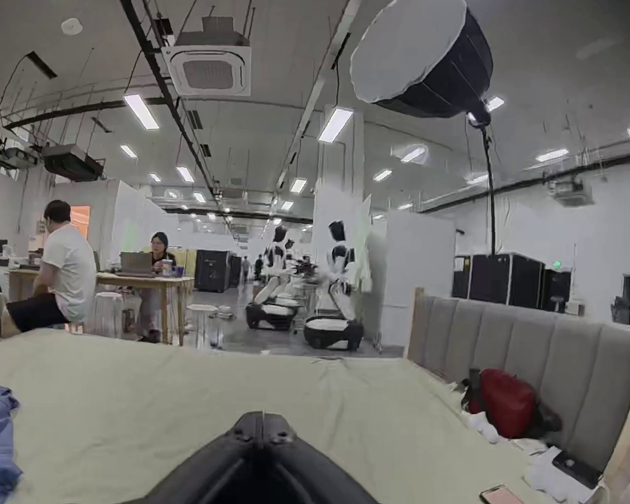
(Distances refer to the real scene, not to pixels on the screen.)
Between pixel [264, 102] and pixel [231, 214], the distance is 3.5 meters.
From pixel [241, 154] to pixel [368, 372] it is 8.4 meters.
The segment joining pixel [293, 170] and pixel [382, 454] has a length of 8.2 meters.
